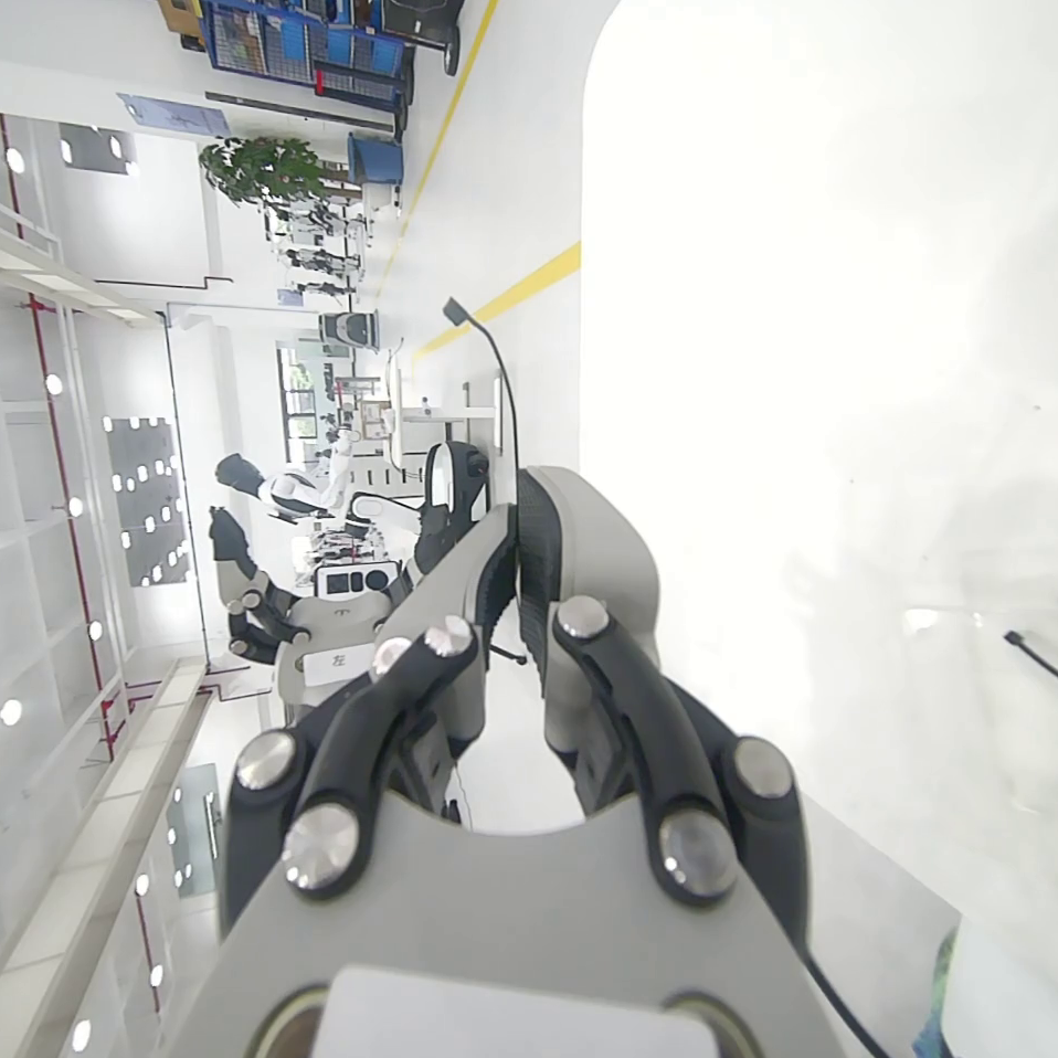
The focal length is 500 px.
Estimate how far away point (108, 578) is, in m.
5.952
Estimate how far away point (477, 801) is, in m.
3.695
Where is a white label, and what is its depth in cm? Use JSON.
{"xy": [405, 1045], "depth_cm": 4.3}
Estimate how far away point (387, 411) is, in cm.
275.8
